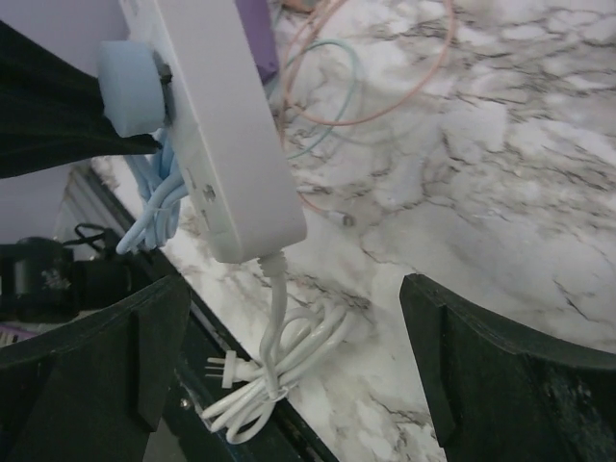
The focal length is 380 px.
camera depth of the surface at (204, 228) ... 176 mm
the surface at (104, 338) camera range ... 88 mm
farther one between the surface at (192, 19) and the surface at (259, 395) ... the surface at (259, 395)
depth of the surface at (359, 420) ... 278 mm
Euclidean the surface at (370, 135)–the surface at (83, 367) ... 251 mm
